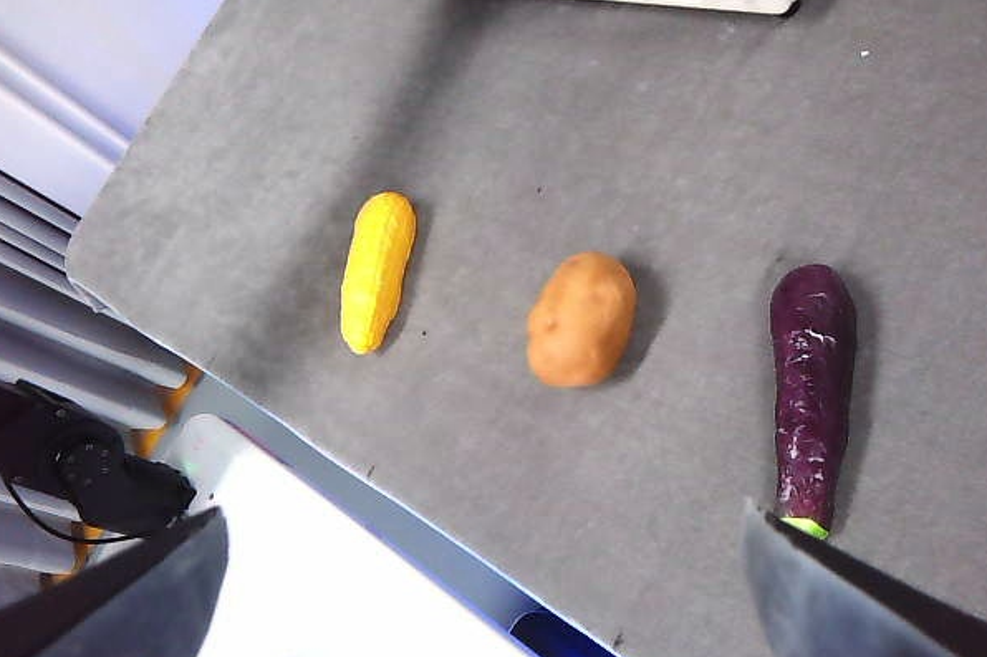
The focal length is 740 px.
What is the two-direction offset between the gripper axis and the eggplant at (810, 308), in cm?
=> right 17.0 cm, down 3.7 cm
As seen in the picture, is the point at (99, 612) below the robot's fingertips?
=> yes
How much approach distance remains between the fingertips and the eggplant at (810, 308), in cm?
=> 27.4 cm
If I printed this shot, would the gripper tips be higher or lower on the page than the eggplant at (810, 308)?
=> lower
